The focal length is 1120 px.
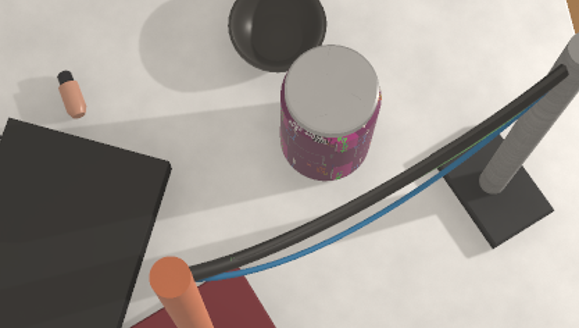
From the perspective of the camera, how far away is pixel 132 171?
1.031 meters

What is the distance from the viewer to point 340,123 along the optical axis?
3.024ft

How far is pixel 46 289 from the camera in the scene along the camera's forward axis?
1.000 meters

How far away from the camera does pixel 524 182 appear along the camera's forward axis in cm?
104.7

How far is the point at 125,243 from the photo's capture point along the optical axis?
1.013 m

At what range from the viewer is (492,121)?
755mm

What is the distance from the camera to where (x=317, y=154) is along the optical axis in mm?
974

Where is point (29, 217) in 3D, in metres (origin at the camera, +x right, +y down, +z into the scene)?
(-0.239, 0.049, 1.018)

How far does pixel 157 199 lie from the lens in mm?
1027

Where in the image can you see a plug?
[71, 95]
